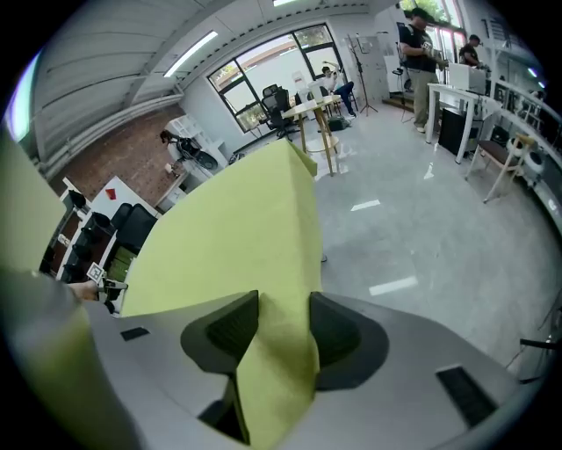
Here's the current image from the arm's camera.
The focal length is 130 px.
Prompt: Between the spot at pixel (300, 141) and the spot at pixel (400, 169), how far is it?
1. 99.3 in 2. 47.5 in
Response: 1.

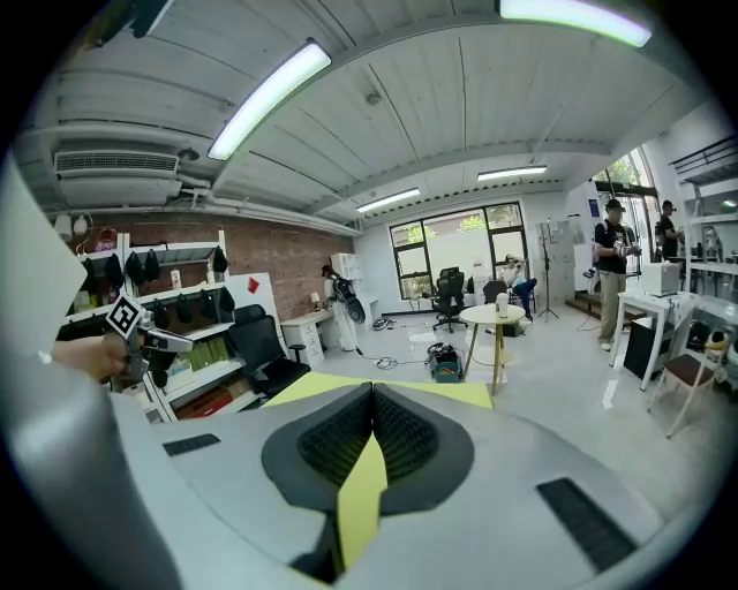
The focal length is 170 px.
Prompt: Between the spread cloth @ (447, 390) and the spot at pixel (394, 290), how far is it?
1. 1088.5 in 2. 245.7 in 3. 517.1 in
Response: 2.

